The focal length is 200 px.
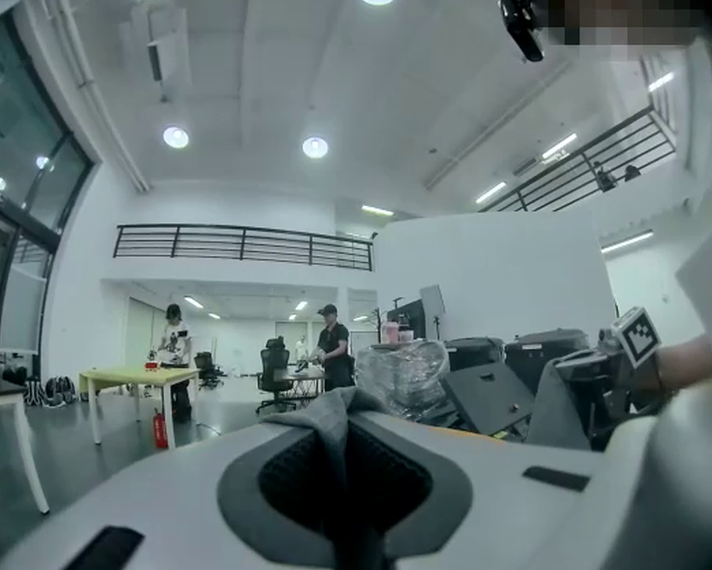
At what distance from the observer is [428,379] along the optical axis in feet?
4.108

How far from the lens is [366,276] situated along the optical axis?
4851 mm

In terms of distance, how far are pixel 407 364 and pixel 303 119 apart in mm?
5430

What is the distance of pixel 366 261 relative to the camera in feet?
17.362

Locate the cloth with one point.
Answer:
(337, 427)

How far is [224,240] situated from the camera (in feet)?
12.949

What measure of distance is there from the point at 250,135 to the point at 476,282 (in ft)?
18.824

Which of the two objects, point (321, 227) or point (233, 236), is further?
point (321, 227)

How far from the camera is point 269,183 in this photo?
15.036 ft

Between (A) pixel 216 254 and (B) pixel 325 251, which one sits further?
(B) pixel 325 251

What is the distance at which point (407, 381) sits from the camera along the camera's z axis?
1.240m

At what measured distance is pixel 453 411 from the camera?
90.9 cm

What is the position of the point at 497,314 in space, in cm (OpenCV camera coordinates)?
(163.7, 30.4, 215.9)

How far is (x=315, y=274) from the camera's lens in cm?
439.3

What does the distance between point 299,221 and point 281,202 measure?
706 millimetres

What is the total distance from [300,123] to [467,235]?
4437 mm

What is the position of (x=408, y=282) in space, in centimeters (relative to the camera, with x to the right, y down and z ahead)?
(95.9, -4.4, 375.4)

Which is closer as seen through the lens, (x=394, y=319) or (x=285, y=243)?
(x=394, y=319)
